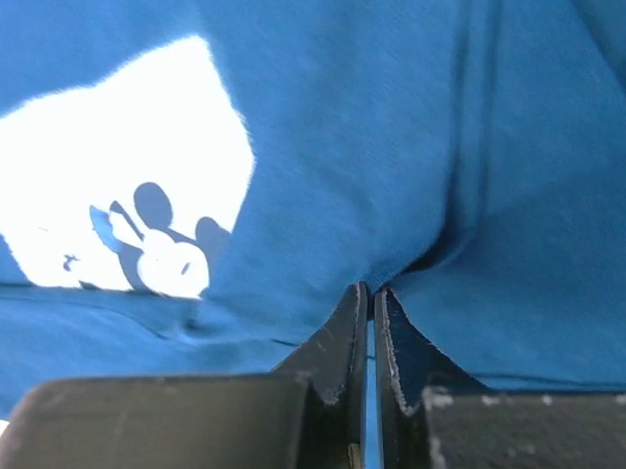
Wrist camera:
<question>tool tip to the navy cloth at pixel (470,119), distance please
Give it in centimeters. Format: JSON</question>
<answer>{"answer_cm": 6.2}</answer>
